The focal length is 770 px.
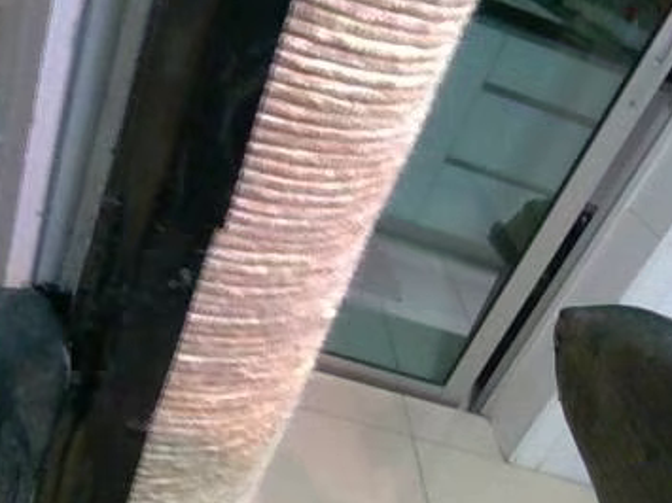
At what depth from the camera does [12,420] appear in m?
0.074

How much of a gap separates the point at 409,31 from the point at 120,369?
4.9cm

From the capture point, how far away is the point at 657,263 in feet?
3.729

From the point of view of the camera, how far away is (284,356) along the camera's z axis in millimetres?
94

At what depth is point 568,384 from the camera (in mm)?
102

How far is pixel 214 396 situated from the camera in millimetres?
92

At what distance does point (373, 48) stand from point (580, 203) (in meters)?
1.234

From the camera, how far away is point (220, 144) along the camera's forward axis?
72 mm

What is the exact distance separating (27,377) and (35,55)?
36 mm

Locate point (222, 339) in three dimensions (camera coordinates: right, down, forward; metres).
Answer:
(-0.013, 0.010, 0.088)

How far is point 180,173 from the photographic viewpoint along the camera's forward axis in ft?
0.240

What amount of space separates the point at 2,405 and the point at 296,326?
0.111 ft

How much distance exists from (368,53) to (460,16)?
12 millimetres

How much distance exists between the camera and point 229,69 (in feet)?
0.224

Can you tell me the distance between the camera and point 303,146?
0.076 m

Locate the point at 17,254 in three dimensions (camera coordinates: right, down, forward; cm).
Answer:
(-3.8, 0.0, 9.0)

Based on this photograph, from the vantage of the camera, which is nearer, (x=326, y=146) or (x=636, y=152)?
(x=326, y=146)

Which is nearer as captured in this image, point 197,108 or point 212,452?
point 197,108

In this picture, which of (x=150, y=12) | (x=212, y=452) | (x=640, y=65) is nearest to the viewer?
(x=150, y=12)

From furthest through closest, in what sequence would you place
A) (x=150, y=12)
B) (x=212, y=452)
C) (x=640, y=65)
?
(x=640, y=65) > (x=212, y=452) > (x=150, y=12)

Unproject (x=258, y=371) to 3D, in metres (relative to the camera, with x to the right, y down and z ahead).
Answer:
(-0.009, 0.015, 0.093)

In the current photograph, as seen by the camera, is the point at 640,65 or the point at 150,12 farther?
the point at 640,65
